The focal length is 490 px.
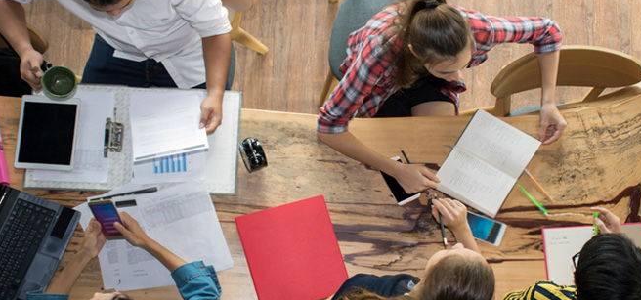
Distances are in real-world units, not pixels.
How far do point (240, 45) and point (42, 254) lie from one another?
1415 millimetres

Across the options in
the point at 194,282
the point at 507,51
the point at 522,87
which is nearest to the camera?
the point at 194,282

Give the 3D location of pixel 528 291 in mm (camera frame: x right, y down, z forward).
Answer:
(557, 380, 1307)

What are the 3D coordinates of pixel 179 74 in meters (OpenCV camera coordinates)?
(-0.48, -0.26, 1.71)

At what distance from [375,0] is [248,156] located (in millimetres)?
804

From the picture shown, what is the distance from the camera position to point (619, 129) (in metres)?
1.46

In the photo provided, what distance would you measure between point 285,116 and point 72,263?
2.31 ft

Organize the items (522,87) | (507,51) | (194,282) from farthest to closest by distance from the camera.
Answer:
(507,51), (522,87), (194,282)

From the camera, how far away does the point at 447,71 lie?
1390 millimetres

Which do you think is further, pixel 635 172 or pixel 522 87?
pixel 522 87

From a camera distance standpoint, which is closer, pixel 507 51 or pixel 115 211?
pixel 115 211

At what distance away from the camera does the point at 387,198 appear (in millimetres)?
1435

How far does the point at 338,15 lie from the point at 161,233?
1.01m

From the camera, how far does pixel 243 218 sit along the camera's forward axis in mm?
1391

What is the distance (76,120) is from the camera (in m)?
1.41

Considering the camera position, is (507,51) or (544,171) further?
(507,51)

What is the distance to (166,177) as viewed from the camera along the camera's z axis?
1.41 m

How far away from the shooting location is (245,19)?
2.48 metres

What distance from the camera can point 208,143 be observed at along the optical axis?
1443 millimetres

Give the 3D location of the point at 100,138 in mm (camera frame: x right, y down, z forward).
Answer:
(-628, -33, 1425)

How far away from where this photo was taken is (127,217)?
1364mm

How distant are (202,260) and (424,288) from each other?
23.8 inches

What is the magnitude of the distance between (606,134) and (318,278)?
96cm
